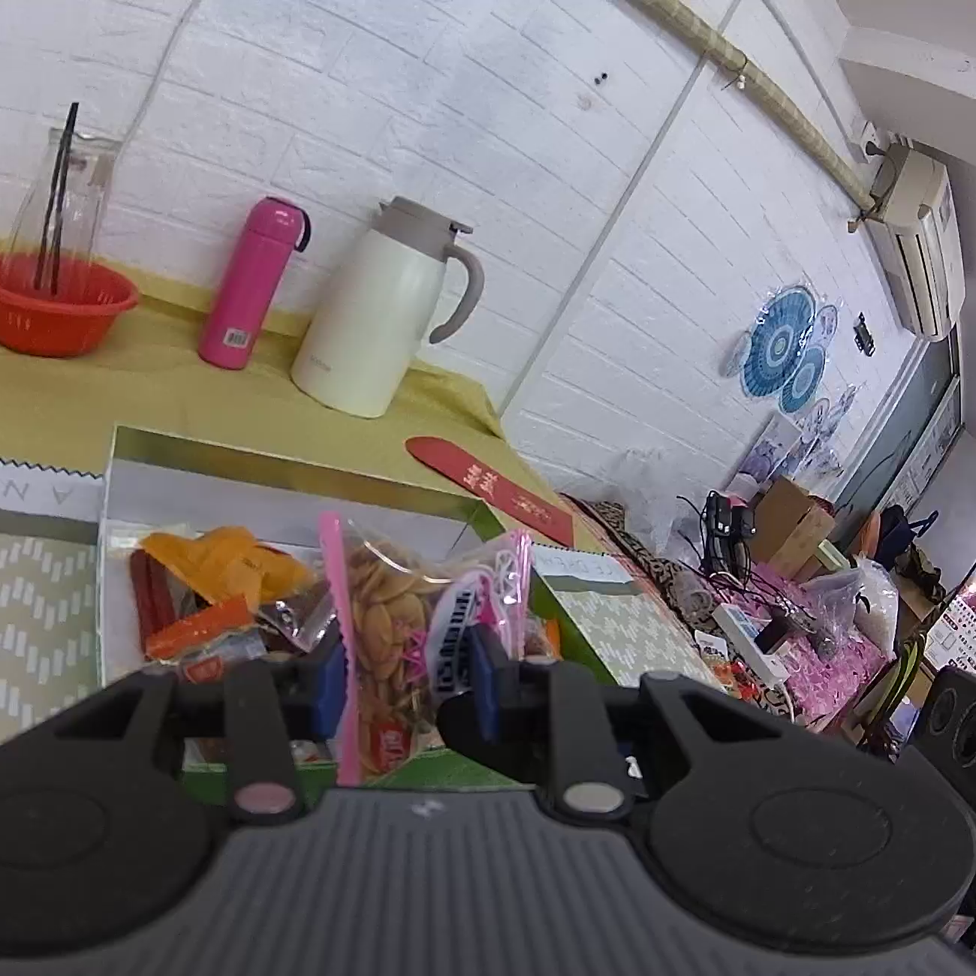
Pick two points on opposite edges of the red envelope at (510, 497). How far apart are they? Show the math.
Real size ≈ 23.1 cm
Endpoints: (412, 438), (573, 535)
Size in the image = √((573 − 412)² + (535 − 438)²) = 188 px
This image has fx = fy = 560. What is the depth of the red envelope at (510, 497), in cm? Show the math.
Depth = focal length × real size / size in the image = 560 × 23.1 / 188 = 68.8 cm
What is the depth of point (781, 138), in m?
0.776
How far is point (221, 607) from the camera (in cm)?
23.3
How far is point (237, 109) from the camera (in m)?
0.487
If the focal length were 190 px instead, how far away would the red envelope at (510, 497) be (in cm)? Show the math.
Depth = focal length × real size / size in the image = 190 × 23.1 / 188 = 23.3 cm
